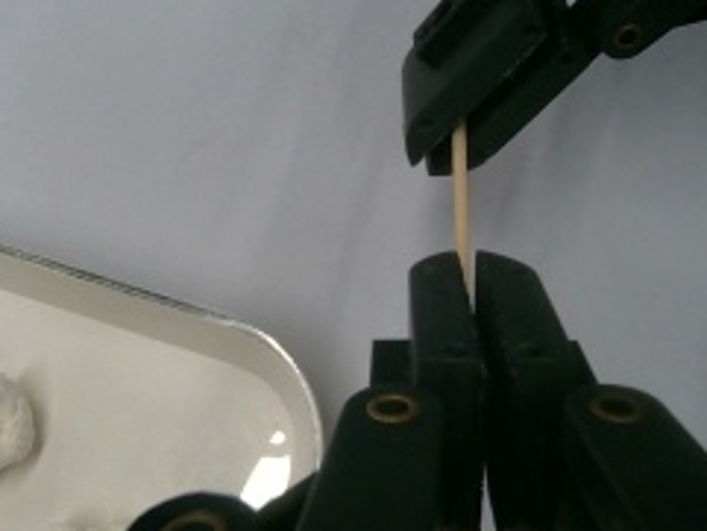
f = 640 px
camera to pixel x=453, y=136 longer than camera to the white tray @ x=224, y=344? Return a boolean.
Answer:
false
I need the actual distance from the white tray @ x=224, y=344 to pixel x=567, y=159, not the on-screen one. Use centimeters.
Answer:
about 10.0 centimeters
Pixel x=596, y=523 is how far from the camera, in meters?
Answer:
about 0.060 meters
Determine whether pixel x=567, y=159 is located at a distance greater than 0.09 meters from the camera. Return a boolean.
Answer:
true
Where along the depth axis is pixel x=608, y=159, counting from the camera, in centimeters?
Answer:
about 16.5 centimeters
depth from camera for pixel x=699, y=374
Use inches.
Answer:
about 5.7 inches
